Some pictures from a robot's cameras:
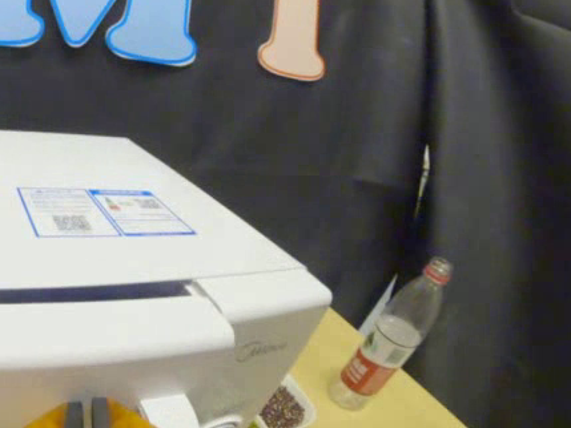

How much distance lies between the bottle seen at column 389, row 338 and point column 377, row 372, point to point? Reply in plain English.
The distance is about 5.8 centimetres.
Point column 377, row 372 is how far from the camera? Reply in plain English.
50.9 centimetres, roughly.
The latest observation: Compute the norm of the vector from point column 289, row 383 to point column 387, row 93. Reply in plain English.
They're about 71.4 centimetres apart.
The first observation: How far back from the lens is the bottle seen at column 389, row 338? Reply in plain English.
That's 49.4 centimetres.
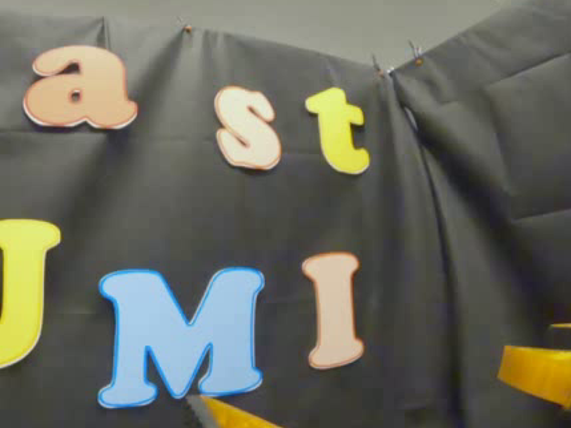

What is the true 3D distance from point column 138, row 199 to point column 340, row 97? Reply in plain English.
About 78.7 centimetres, straight-line.
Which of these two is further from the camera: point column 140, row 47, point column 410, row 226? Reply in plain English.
That would be point column 410, row 226.
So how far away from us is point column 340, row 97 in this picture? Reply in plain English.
I'd estimate 132.2 centimetres.
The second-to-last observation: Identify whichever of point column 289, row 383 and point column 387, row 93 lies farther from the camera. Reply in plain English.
Point column 387, row 93, by depth.
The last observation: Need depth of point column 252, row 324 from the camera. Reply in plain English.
I'd estimate 90.0 centimetres.
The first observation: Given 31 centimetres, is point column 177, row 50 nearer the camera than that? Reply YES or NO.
NO
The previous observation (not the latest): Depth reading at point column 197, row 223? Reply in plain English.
Close to 25.0 centimetres.
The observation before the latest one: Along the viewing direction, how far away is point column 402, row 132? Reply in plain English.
About 99.2 centimetres from the camera.
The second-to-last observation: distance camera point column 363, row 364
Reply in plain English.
Looks like 51.6 centimetres.
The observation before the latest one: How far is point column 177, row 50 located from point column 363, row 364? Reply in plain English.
It's about 56.4 centimetres.
